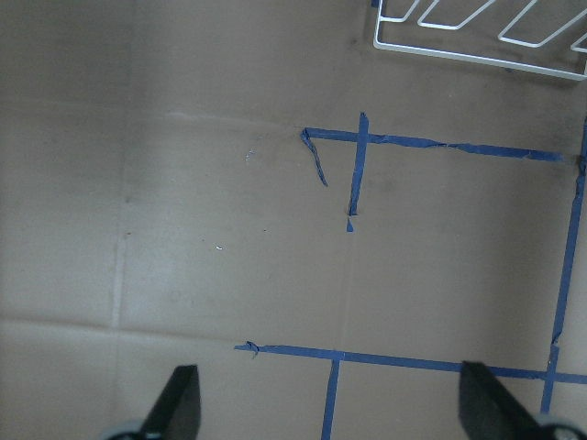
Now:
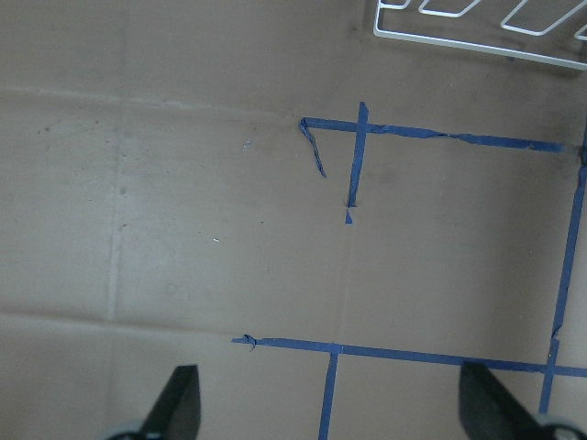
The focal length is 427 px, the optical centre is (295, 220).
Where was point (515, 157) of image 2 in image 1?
[513, 166]
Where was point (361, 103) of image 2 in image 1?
[362, 113]
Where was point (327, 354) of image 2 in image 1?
[329, 361]
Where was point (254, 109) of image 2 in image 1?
[257, 120]
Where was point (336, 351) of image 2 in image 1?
[337, 358]
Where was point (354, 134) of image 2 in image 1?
[355, 144]
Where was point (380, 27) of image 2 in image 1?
[379, 40]
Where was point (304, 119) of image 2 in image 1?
[305, 129]
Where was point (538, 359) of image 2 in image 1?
[539, 366]
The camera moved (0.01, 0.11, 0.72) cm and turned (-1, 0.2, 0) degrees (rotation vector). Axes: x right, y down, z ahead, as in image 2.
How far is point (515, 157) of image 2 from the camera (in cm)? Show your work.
In image 1: (513, 166)
Lens distortion: small
Without the rotation = (513, 166) rotated by (1, -0.2, 0) degrees = (512, 159)
Shift in x = 512 - 515 = -3 px, too small to triangulate
Depth ~ 44.9 cm
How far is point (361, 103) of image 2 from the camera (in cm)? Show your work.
In image 1: (362, 113)
Lens distortion: small
Without the rotation = (362, 113) rotated by (1, -0.2, 0) degrees = (361, 105)
Shift in y = 105 - 103 = 2 px, too small to triangulate
Depth ~ 44.5 cm
